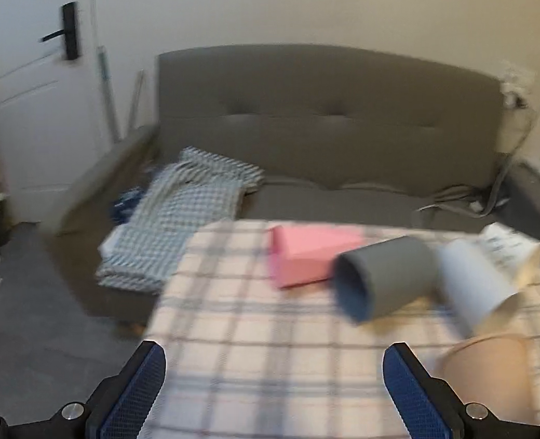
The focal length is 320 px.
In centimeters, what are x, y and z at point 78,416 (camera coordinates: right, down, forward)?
(-5.1, 4.9, 6.0)

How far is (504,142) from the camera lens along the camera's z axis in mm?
958

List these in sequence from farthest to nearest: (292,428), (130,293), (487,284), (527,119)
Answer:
(527,119) → (130,293) → (487,284) → (292,428)

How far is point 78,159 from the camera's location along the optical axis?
4.061 feet

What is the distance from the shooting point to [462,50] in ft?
2.74

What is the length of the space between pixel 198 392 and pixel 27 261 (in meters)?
1.46

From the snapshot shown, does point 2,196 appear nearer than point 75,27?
No

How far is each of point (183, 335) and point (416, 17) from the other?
1098mm

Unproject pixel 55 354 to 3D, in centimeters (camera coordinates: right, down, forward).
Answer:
(-69.1, 40.4, 78.2)

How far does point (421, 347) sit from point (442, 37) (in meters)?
1.03

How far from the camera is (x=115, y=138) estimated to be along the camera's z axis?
1083 millimetres

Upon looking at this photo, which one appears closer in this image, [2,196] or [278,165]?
[278,165]

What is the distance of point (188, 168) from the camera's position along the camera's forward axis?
923 mm

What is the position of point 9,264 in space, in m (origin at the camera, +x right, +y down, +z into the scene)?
(-1.296, 0.173, 1.184)

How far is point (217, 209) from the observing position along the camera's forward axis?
0.79 metres

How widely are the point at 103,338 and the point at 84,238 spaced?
0.36 meters

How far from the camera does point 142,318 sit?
72.3cm

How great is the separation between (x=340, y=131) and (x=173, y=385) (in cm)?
86.2

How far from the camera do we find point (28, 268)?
114.7 centimetres

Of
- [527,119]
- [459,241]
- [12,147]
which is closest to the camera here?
[459,241]

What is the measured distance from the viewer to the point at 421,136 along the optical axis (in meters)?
0.90

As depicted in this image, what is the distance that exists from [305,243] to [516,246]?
0.28 meters
